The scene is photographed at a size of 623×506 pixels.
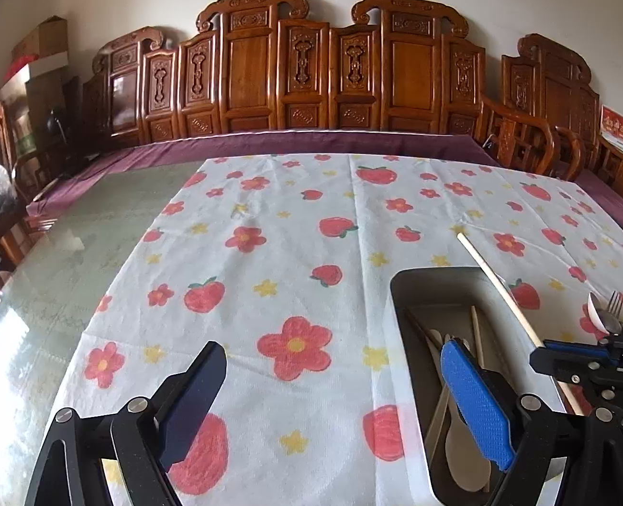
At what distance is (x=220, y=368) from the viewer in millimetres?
106

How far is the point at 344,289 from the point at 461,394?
229 mm

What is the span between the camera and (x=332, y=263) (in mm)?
350

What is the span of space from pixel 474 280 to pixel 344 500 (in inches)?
9.17

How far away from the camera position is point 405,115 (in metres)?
1.122

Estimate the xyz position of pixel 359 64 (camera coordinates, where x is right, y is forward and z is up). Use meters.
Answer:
(0.186, 1.046, 0.799)

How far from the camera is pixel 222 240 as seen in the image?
39.4 centimetres

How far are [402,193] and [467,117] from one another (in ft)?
3.102

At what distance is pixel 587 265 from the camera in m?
0.322

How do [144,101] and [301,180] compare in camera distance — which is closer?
[301,180]

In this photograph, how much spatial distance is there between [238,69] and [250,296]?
1188 mm

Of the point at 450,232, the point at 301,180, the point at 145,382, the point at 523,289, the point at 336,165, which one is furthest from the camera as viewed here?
the point at 336,165

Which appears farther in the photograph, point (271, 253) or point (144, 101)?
point (144, 101)

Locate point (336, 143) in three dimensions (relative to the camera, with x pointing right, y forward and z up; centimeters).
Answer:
(8.5, 100.0, 39.3)

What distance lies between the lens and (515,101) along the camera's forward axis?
1.001m

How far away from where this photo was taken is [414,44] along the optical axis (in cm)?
97.0

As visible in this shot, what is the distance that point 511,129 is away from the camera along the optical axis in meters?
0.821

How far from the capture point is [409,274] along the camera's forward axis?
25.9 centimetres

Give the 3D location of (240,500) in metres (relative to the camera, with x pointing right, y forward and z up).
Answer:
(-0.057, 0.154, -0.180)

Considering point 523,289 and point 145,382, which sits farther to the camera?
point 523,289

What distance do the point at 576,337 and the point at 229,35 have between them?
1.495m

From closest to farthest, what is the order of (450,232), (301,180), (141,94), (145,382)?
(145,382), (450,232), (301,180), (141,94)

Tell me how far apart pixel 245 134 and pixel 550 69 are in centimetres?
152.6
